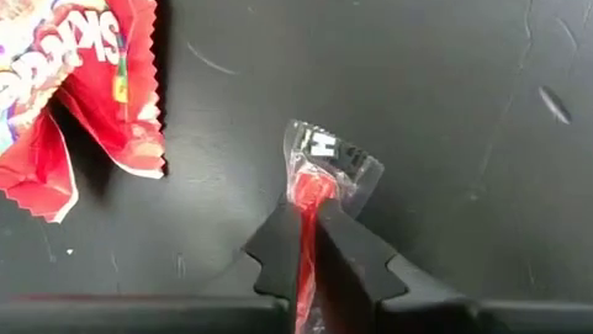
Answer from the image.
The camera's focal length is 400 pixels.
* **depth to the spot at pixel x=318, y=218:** 0.095 m
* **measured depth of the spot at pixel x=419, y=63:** 0.097 m
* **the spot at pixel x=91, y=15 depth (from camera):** 0.088 m
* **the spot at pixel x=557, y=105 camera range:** 0.096 m
